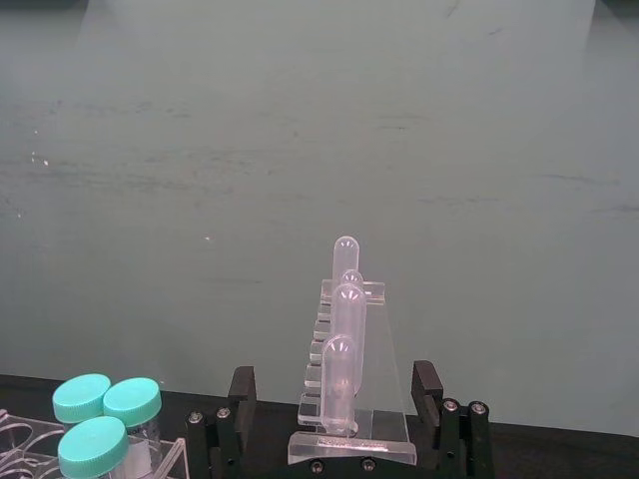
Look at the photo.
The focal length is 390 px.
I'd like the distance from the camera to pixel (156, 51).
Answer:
Estimated at 66.3 cm.
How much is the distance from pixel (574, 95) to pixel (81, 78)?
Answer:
I get 83.1 cm.
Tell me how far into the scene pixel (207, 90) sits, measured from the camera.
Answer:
67.3 cm.
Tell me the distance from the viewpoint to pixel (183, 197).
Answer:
Estimated at 74.2 cm.
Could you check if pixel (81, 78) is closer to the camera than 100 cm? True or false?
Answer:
True
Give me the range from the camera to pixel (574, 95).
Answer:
That's 61.1 cm.
